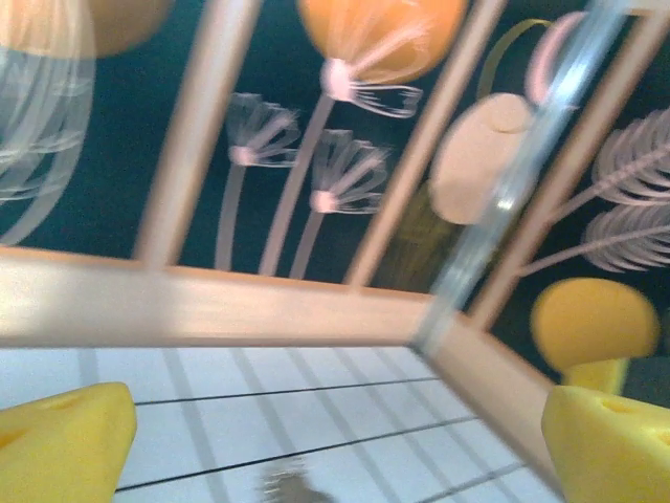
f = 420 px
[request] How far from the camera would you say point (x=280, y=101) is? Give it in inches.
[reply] 20.2
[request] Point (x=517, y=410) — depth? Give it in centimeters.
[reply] 76.3
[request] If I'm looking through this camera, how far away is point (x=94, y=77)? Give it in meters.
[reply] 0.404
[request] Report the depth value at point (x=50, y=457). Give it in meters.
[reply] 0.068
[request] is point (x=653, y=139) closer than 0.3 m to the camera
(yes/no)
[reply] no
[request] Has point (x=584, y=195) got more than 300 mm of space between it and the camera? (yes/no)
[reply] yes
